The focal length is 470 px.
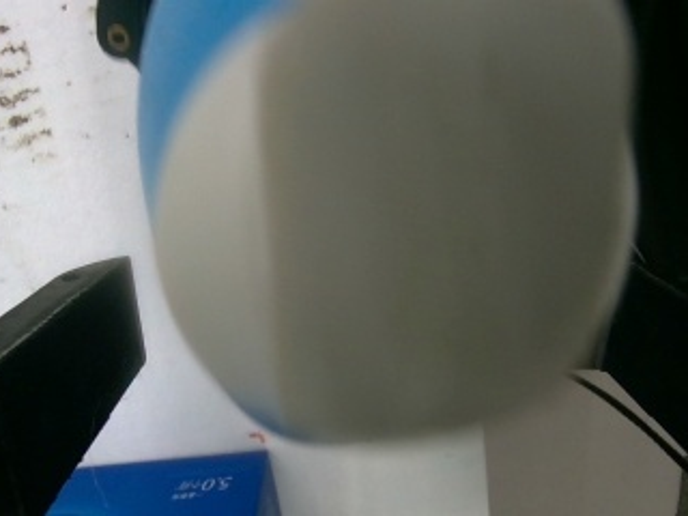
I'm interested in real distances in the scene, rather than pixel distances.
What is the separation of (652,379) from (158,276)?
250 millimetres

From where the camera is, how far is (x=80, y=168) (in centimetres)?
25.4

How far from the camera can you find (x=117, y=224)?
26.3cm

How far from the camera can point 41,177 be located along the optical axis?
0.834ft

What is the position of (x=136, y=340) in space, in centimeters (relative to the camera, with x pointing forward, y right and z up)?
(9.0, -4.1, -1.6)

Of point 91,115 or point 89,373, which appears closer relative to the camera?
point 89,373

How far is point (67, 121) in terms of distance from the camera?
247 millimetres

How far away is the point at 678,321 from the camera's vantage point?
76mm

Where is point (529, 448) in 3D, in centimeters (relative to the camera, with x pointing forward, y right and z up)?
(111.0, 43.5, -44.7)

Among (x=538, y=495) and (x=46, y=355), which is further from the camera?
(x=538, y=495)

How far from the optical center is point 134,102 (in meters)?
0.246

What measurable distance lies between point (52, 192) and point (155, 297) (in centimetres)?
8.3

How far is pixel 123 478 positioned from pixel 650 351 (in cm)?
30.7

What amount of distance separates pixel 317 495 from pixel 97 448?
5.89 inches

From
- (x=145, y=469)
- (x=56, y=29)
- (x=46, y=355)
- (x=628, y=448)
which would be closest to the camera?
(x=46, y=355)

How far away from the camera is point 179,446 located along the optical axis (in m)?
0.302

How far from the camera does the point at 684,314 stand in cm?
7.5
